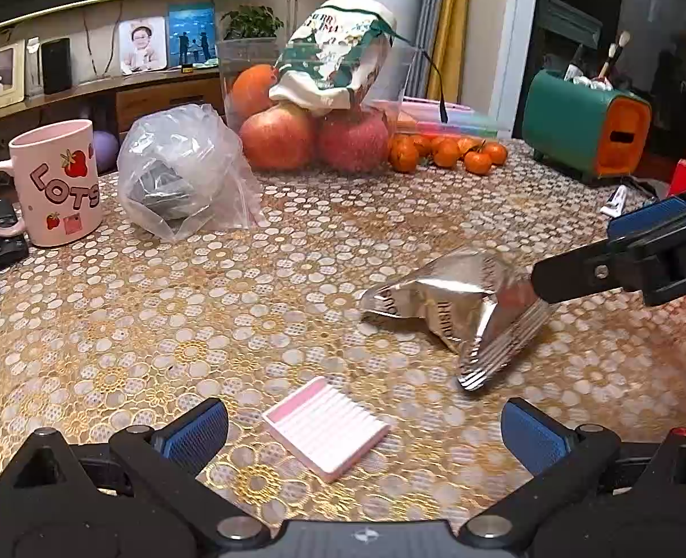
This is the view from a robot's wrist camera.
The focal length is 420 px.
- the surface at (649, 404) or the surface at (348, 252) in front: The surface at (649, 404).
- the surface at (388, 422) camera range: 194 mm.
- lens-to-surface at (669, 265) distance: 112 mm.
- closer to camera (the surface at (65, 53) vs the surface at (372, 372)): The surface at (372, 372).
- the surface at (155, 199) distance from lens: 312 mm.
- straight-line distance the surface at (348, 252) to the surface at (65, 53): 1636 mm.
